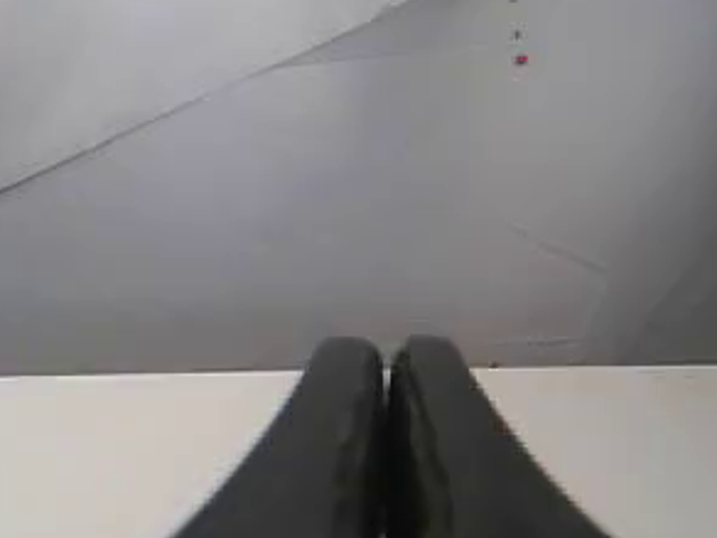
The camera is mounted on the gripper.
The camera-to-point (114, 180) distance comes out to 950 millimeters.
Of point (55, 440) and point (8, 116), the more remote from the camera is point (8, 116).
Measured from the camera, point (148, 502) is 599 millimeters away.
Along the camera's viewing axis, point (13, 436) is 662 millimeters out.
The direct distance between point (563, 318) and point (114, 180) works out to 377 millimeters.
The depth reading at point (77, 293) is 992 millimeters.
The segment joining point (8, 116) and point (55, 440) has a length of 343 millimeters.
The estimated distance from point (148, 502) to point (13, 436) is 107 millimeters.
